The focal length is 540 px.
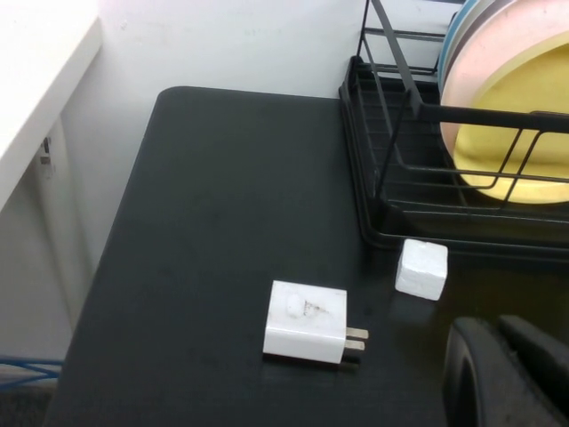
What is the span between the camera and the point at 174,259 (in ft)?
1.431

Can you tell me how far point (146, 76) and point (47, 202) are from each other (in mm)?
202

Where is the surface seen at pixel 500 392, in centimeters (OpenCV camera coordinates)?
(3.3, 2.6, 8.1)

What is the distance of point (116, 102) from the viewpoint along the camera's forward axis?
2.304 feet

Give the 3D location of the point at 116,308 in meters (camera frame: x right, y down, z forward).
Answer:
(-0.120, 0.063, 0.391)

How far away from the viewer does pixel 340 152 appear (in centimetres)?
59.1

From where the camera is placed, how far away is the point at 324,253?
0.460 m

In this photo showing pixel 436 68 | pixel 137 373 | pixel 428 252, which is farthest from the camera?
pixel 436 68

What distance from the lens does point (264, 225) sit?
1.577 ft

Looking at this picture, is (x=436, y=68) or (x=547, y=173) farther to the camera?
(x=436, y=68)

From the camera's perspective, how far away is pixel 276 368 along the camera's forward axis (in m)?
0.362

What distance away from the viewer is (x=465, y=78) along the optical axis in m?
0.483

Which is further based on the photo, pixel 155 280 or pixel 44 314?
pixel 44 314

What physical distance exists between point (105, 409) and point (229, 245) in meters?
0.169

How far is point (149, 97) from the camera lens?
700 millimetres

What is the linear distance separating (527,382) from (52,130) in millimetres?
528

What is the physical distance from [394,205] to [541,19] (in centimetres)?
20.1

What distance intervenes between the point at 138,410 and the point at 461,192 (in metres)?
0.356

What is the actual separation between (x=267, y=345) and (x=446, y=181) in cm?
28.1

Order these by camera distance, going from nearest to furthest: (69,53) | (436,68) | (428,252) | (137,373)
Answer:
(137,373) < (428,252) < (69,53) < (436,68)

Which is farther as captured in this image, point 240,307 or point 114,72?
point 114,72

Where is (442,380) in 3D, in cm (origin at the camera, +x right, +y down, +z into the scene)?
(11.0, 10.9, 37.0)

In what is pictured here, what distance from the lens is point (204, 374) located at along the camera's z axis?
0.354 meters
